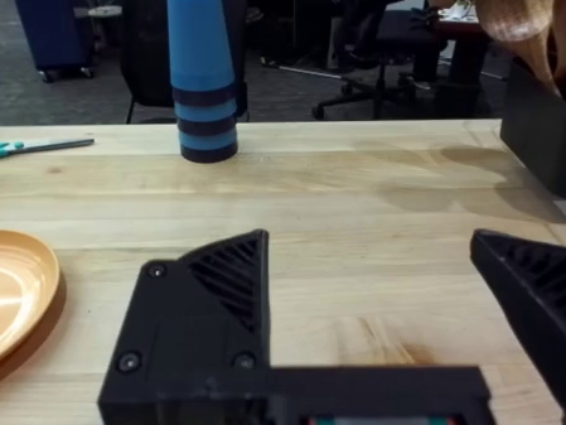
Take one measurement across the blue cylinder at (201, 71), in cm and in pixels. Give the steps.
Physical size ≈ 7.0 cm
Opposite edges: (172, 74), (232, 68)
Size in pixels = √((232 − 172)² + (74 − 68)²) = 60 px
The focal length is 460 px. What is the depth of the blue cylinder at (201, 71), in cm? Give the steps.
Distance = focal length × physical size ÷ size in pixels = 460 × 7.0 ÷ 60 = 53.7 cm
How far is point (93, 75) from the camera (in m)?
3.457
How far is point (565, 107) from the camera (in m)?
0.417
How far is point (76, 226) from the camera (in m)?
0.481
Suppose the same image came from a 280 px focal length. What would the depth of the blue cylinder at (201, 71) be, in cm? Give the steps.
Distance = focal length × physical size ÷ size in pixels = 280 × 7.0 ÷ 60 = 32.7 cm
